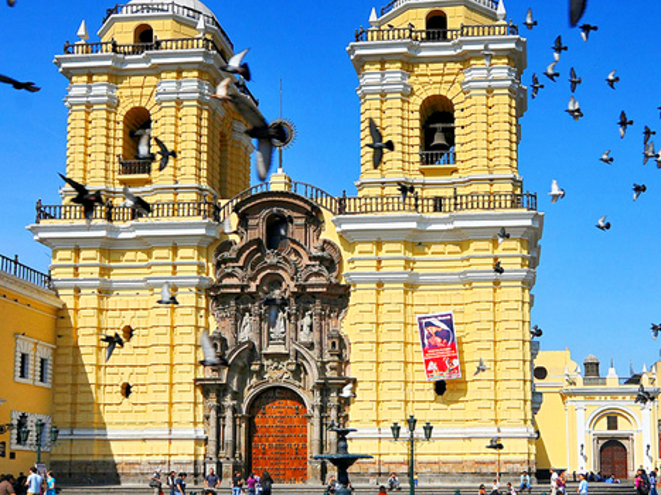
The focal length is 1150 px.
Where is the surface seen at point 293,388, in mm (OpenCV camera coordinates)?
(-1284, 4944, 40611)

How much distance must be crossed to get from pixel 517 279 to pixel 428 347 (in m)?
3.79

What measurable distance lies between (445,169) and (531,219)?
4192 mm

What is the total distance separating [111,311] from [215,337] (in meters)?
4.15

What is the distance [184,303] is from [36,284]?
5.11 metres

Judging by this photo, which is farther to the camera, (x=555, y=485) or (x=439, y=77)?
(x=439, y=77)

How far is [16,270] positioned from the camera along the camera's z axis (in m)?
40.4

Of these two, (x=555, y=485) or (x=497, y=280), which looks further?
(x=497, y=280)

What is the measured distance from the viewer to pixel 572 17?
1360 cm

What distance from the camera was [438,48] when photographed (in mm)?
41390

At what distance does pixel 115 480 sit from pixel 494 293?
14577mm

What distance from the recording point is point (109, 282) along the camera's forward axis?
41.8m

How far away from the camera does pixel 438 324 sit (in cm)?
3874

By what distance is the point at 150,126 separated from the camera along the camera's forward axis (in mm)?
44211

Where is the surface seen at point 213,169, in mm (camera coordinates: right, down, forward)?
(-4446, -2983, 43733)

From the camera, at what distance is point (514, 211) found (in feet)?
127

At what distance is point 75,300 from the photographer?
137 feet

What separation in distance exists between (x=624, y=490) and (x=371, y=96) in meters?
16.5

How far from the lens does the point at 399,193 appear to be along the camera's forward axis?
40.4m

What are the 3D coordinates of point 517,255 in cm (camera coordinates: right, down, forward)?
(633, 27, 3870)
